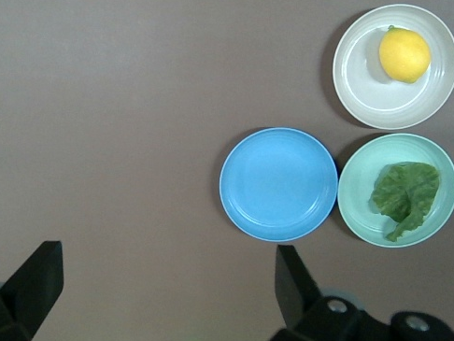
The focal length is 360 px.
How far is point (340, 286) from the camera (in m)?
0.647
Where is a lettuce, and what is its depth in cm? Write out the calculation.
Pixel: (406, 186)
Edges: (387, 238), (415, 163)
Span in pixels = sqrt((415 - 387)^2 + (238 - 163)^2) = 80 px
Physical span ≈ 13.8 cm
Distance from the camera = focal length * physical span / span in pixels = 360 * 13.8 / 80 = 62.1 cm
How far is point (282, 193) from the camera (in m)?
0.625
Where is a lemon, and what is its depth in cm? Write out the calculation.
Pixel: (404, 51)
Edges: (398, 80), (410, 30)
Span in pixels = sqrt((410 - 398)^2 + (80 - 30)^2) = 51 px
Physical span ≈ 7.7 cm
Distance from the camera = focal length * physical span / span in pixels = 360 * 7.7 / 51 = 54.4 cm
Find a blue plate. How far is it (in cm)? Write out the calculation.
Pixel: (277, 184)
Edges: (219, 184), (336, 184)
Span in pixels = 336 - 219 = 117 px
Physical span ≈ 19.6 cm
Distance from the camera = focal length * physical span / span in pixels = 360 * 19.6 / 117 = 60.3 cm
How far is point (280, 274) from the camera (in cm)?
14.0
